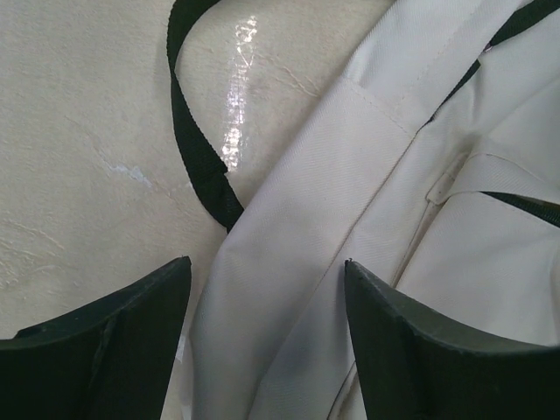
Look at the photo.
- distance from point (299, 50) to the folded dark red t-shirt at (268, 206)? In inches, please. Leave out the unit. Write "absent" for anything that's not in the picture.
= absent
- Depth estimate for point (527, 293), please. In inches, please. Leave out the unit.
= 7
- the depth at the black strap at (188, 131)? In inches, please. Leave out the unit. Write "absent" for anything that's not in the picture.
= 7
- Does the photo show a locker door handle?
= no
